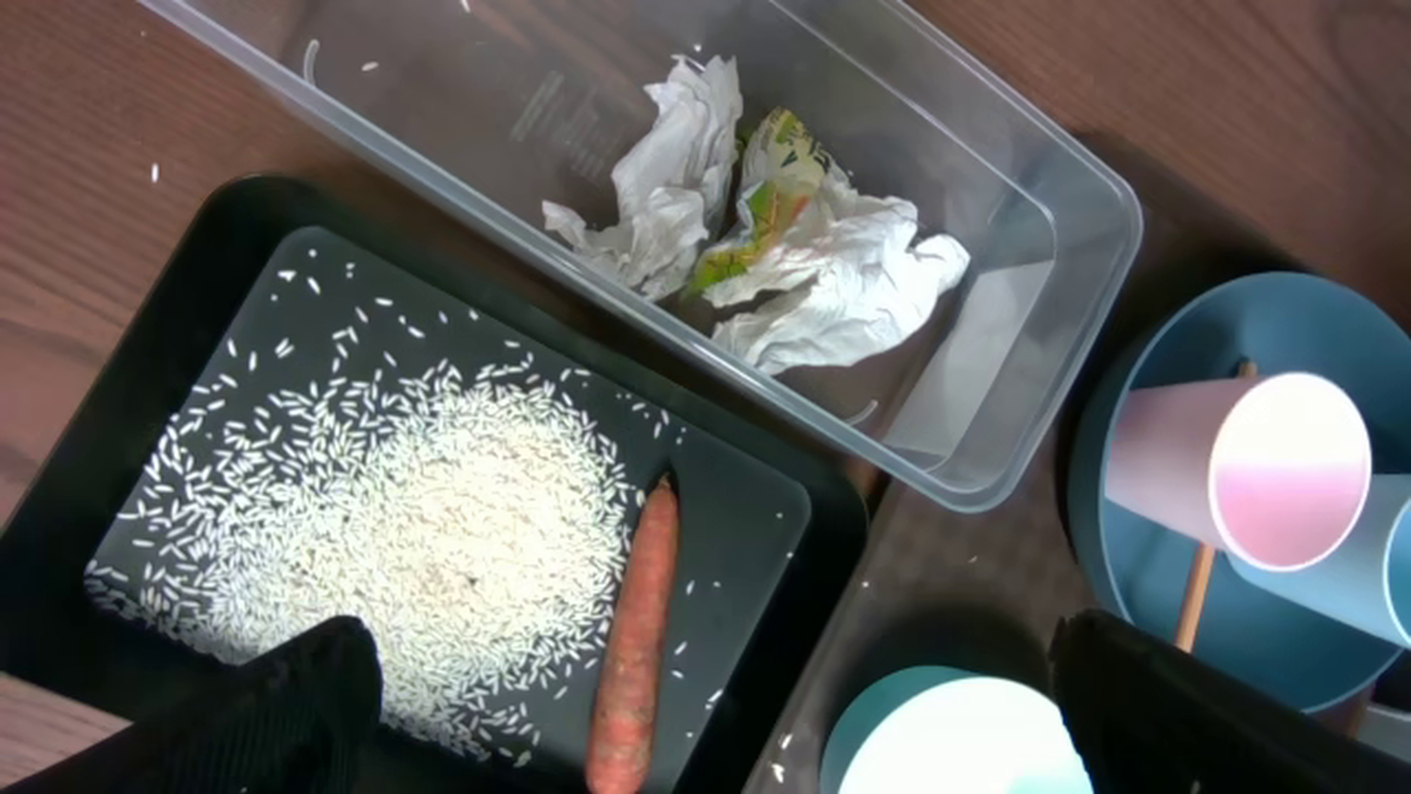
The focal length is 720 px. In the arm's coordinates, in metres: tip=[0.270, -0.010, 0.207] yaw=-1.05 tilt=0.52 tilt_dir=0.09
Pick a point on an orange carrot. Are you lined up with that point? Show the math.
Orange carrot: at (625, 709)
Going straight down, the gripper lands at: (589, 483)
Offset right in the image ≈ 0.013 m
Offset up in the image ≈ -0.087 m
Image right, in the arm's axes = (cos(yaw), sin(yaw)) = (cos(-1.05), sin(-1.05)) = (0.498, -0.867)
Image up, in the arm's axes = (-sin(yaw), cos(yaw)) = (0.867, 0.498)
Move = offset right * image right + offset up * image up = 0.013 * (0.498, -0.867) + (-0.087) * (0.867, 0.498) = (-0.069, -0.055) m
New position = tip + move = (0.270, -0.010) + (-0.069, -0.055) = (0.201, -0.065) m
Distance to move = sqrt((-0.069)^2 + (-0.055)^2) = 0.088 m
Lined up (within 0.02 m)? 0.088 >= 0.02, so no
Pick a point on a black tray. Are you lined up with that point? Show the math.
Black tray: at (84, 653)
Going straight down, the gripper lands at: (589, 483)
Offset right in the image ≈ -0.180 m
Offset up in the image ≈ -0.058 m
Image right, in the arm's axes = (cos(yaw), sin(yaw)) = (cos(-1.05), sin(-1.05)) = (0.498, -0.867)
Image up, in the arm's axes = (-sin(yaw), cos(yaw)) = (0.867, 0.498)
Move = offset right * image right + offset up * image up = -0.180 * (0.498, -0.867) + (-0.058) * (0.867, 0.498) = (-0.140, 0.127) m
New position = tip + move = (0.270, -0.010) + (-0.140, 0.127) = (0.130, 0.117) m
Distance to move = sqrt((-0.140)^2 + 0.127^2) = 0.189 m
Lined up (within 0.02 m)? 0.189 >= 0.02, so no
